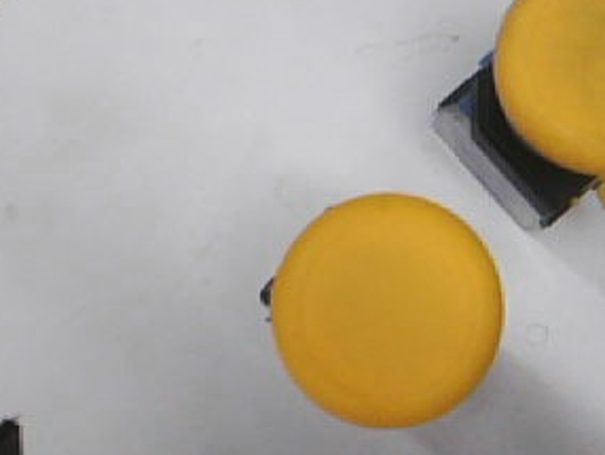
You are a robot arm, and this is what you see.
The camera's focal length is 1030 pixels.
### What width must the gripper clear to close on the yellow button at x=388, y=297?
4 centimetres.

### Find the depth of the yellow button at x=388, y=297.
17 centimetres.

